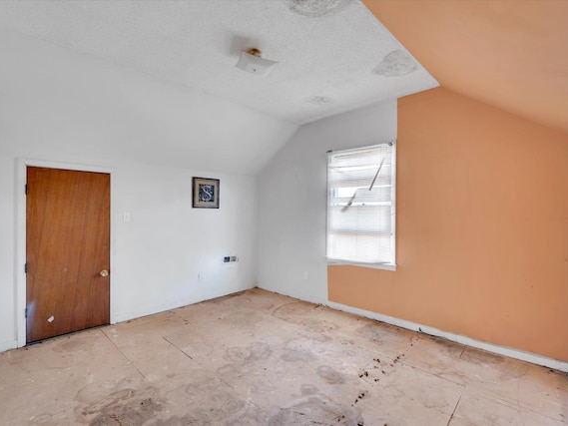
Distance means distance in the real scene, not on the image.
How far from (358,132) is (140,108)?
99.6 inches

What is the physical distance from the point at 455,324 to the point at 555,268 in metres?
1.00

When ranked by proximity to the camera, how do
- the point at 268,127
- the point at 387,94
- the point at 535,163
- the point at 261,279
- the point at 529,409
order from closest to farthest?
the point at 529,409
the point at 535,163
the point at 387,94
the point at 268,127
the point at 261,279

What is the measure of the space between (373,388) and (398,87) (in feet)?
9.17

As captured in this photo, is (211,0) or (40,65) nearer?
(211,0)

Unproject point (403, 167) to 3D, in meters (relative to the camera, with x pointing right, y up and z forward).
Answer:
(1.35, 0.52, 3.29)

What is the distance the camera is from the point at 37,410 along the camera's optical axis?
1900 mm

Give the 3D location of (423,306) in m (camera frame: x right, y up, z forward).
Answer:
(1.53, -1.03, 3.19)

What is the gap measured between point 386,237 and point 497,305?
3.90 ft

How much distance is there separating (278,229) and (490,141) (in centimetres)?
294

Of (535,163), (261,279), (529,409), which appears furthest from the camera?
(261,279)

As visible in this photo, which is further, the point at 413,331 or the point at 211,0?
the point at 413,331

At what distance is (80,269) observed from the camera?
3145mm

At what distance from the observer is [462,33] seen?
1.52 meters

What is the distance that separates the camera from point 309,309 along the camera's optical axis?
3.94 m

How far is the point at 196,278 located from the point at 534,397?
12.2 ft

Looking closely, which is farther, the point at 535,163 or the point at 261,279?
the point at 261,279

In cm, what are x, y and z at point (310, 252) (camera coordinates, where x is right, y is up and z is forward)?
(39, -58, 418)

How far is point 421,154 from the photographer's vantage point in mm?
3173

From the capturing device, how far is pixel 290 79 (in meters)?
2.74

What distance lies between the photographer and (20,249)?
2758 mm

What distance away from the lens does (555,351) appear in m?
2.48

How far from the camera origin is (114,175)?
11.0ft
